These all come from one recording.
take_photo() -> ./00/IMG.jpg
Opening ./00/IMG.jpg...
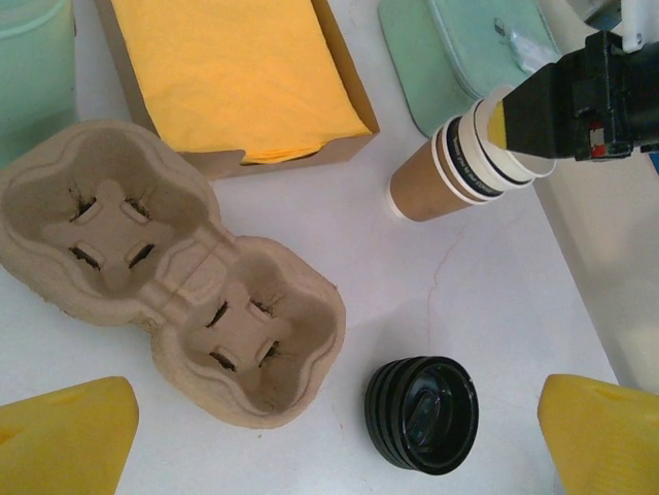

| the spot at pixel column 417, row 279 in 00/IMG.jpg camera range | 0.44 m |
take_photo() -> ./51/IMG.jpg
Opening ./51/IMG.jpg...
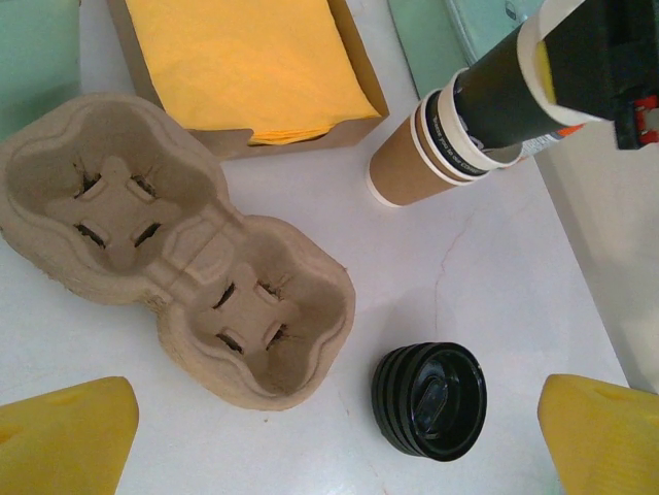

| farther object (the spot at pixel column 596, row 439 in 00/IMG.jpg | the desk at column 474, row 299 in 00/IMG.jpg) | the desk at column 474, row 299 in 00/IMG.jpg |
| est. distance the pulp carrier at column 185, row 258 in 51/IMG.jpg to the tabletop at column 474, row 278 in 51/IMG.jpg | 0.34 m |
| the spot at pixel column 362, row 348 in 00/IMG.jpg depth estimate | 0.38 m |
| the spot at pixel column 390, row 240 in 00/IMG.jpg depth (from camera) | 0.43 m |
